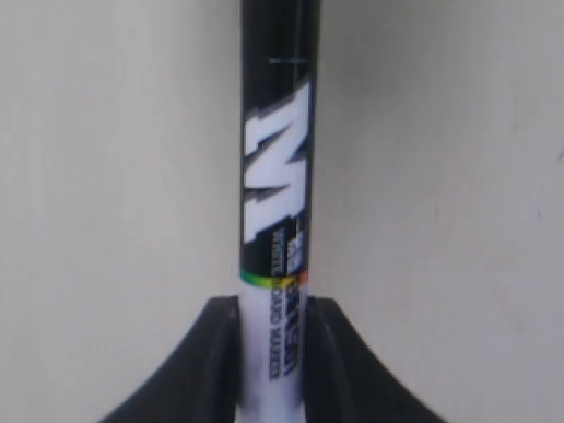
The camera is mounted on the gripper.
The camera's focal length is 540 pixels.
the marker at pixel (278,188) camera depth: 9.6 centimeters
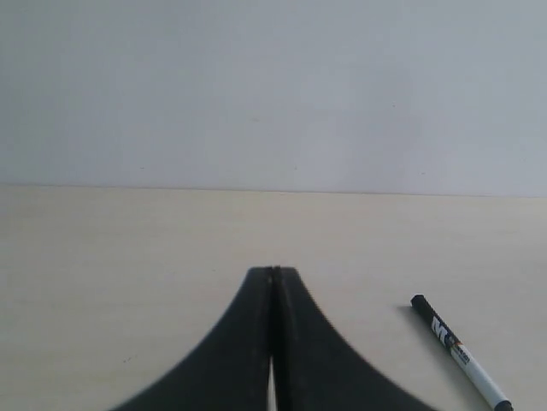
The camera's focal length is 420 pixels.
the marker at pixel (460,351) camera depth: 40.7 centimeters
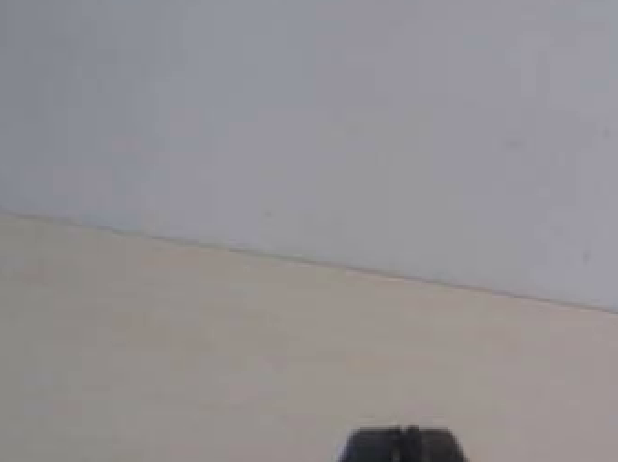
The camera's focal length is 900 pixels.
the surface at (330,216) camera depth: 69.5 centimeters
